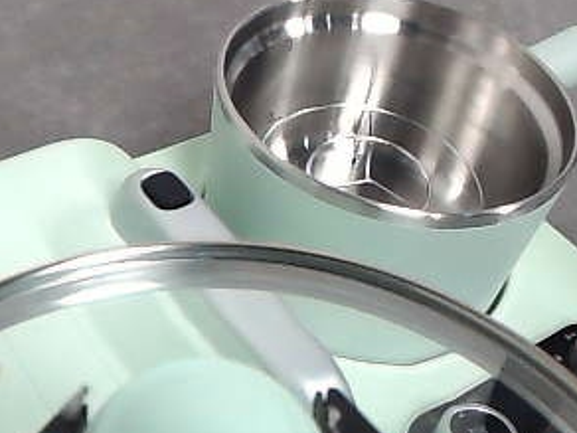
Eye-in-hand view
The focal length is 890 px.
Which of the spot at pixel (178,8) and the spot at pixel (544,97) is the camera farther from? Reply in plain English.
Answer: Measured from the camera, the farther of the spot at pixel (178,8) and the spot at pixel (544,97) is the spot at pixel (178,8).
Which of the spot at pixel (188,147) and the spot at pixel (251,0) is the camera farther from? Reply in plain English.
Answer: Measured from the camera, the farther of the spot at pixel (188,147) and the spot at pixel (251,0) is the spot at pixel (251,0).
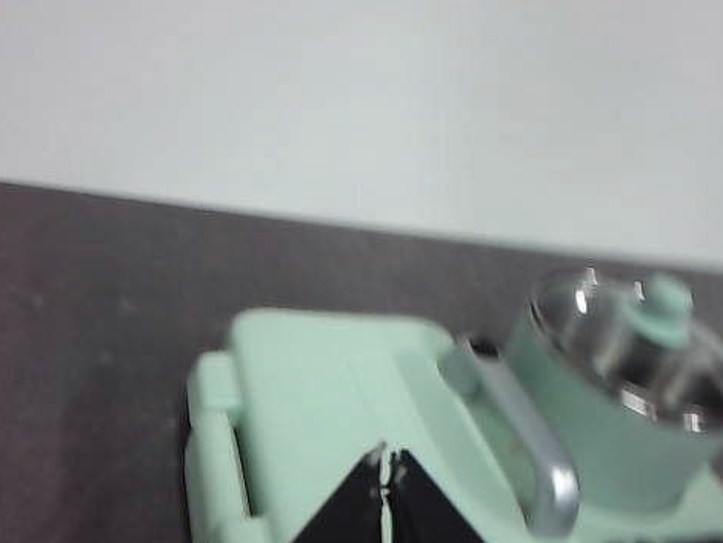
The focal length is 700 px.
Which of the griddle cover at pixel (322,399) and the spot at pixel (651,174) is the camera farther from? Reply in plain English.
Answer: Measured from the camera, the farther of the griddle cover at pixel (322,399) and the spot at pixel (651,174) is the spot at pixel (651,174).
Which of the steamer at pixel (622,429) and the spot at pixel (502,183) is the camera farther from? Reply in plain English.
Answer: Measured from the camera, the farther of the steamer at pixel (622,429) and the spot at pixel (502,183) is the spot at pixel (502,183).
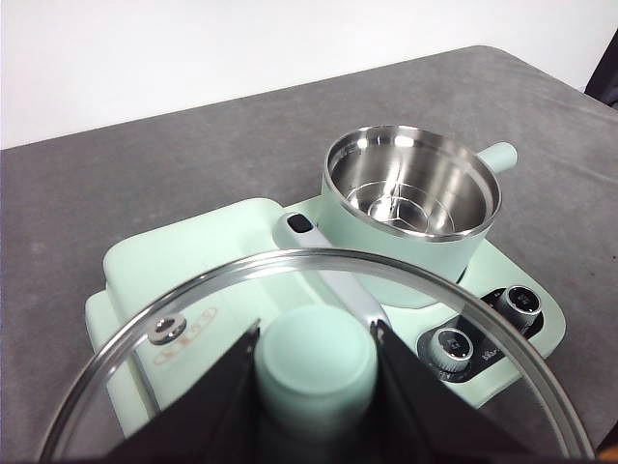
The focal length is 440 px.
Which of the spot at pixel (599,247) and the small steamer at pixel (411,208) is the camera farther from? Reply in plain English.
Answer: Measured from the camera, the farther of the spot at pixel (599,247) and the small steamer at pixel (411,208) is the spot at pixel (599,247).
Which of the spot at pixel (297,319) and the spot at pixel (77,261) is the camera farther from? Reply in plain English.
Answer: Measured from the camera, the farther of the spot at pixel (297,319) and the spot at pixel (77,261) is the spot at pixel (77,261).
